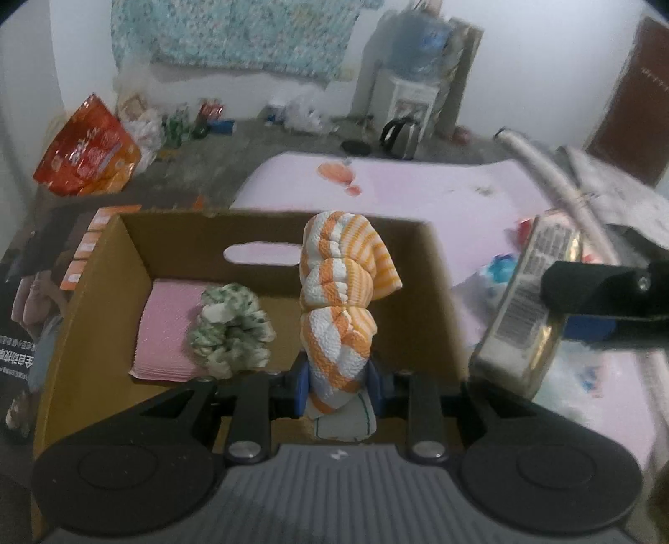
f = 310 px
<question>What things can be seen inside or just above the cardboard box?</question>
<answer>A folded pink cloth, a green scrunchie, and a knotted orange-and-white cloth</answer>
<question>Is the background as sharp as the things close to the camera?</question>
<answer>No, the background is blurrier</answer>
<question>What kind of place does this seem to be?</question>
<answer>A cluttered room with white walls</answer>
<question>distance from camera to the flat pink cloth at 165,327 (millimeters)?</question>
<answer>260mm</answer>
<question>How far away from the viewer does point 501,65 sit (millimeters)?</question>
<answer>1392mm</answer>
